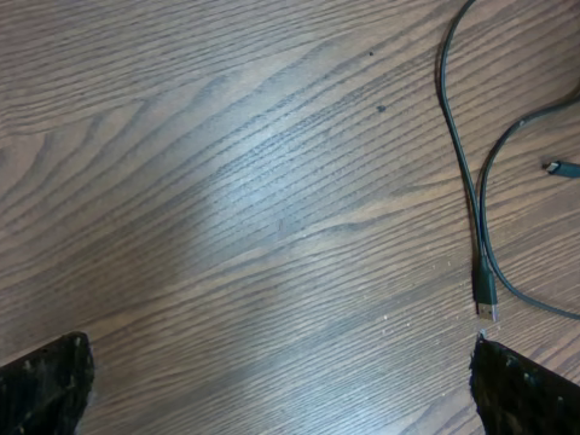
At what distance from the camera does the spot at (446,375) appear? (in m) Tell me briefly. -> Approximately 0.305 metres.
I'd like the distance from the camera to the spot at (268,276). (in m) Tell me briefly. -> Looks like 0.276 metres.
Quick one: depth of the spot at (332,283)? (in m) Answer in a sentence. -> It's 0.285 metres away.
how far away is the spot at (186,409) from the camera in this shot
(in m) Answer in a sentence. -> The depth is 0.267 metres.
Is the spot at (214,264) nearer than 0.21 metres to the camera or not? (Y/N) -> N
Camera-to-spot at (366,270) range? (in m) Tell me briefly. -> 0.290 metres from the camera.
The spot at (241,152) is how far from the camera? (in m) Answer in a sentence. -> I'd estimate 0.270 metres.
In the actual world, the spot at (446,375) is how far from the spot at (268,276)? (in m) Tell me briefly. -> Around 0.162 metres, point to point.
